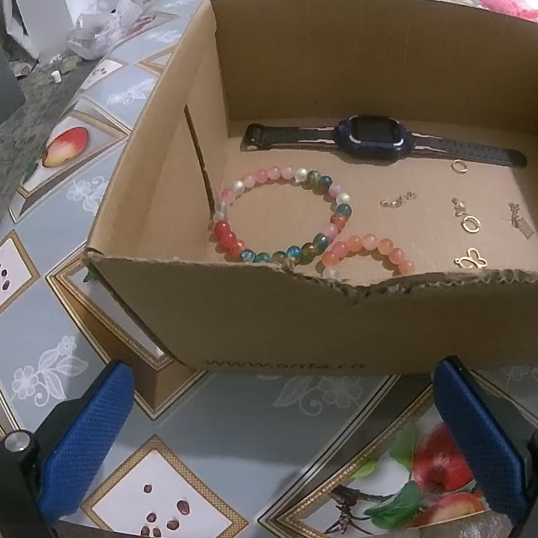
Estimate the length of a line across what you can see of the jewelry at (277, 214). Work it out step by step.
Actual size ~ 8.8 cm
Edges: (216, 209), (346, 221)
Size in the image = sqrt((346 - 216)**2 + (221 - 209)**2) = 131 px
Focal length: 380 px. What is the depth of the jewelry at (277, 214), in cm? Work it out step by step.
Distance from the camera = focal length * actual size / size in the image = 380 * 8.8 / 131 = 25.5 cm
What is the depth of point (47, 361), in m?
0.20
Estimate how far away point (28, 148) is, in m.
1.08
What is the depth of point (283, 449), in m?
0.17
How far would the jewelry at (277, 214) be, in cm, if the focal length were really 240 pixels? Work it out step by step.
Distance from the camera = focal length * actual size / size in the image = 240 * 8.8 / 131 = 16.1 cm
